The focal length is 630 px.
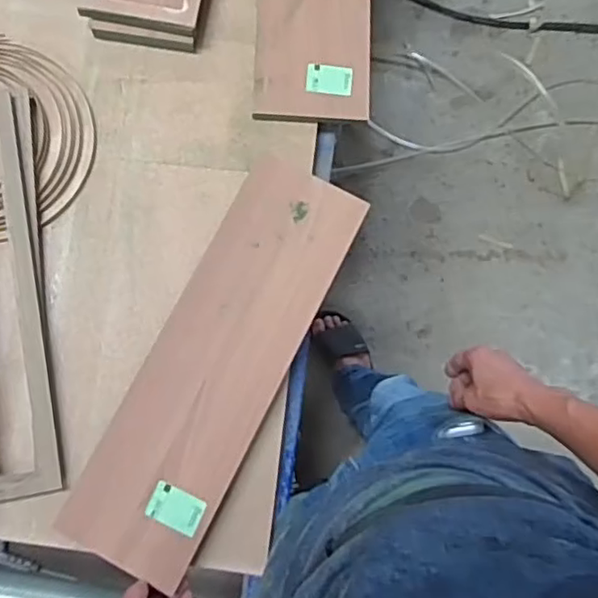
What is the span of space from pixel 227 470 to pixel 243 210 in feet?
1.04

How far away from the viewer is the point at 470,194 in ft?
5.05

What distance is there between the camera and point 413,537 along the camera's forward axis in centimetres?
42.6

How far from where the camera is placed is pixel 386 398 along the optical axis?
0.94m

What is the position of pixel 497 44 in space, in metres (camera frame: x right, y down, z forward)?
(0.492, -0.642, 1.587)

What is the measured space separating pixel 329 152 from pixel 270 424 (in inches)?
14.74

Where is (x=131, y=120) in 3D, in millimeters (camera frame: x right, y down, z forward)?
(-228, -243, 823)

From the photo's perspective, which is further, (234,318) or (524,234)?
(524,234)

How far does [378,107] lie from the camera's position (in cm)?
154.9

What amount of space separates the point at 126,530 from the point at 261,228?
15.32 inches

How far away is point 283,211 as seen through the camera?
0.80 metres

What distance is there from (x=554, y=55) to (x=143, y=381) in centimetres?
136.4

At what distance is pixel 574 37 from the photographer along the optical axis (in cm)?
159.5

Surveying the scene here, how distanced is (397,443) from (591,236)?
107.6 cm

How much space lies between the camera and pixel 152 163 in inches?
32.00

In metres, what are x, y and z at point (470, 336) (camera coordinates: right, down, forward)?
(0.386, 0.078, 1.505)

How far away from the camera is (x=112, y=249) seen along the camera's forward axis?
31.24 inches

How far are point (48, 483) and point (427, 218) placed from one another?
1059 millimetres

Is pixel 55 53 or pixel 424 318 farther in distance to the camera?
pixel 424 318

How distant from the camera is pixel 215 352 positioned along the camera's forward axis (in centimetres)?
76.0

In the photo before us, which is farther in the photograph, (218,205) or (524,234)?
(524,234)
